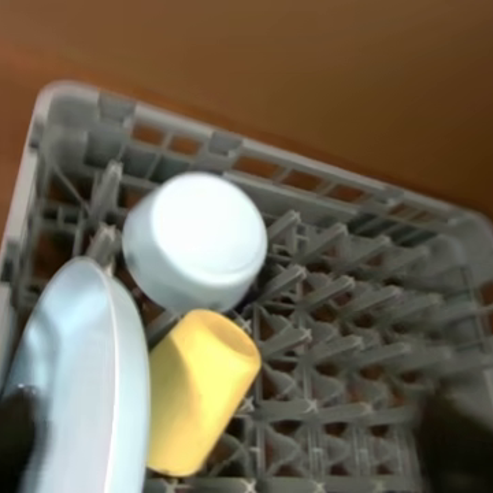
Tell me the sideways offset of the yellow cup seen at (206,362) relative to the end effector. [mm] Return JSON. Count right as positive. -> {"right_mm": -12}
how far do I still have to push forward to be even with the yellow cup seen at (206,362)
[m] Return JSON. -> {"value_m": 0.135}
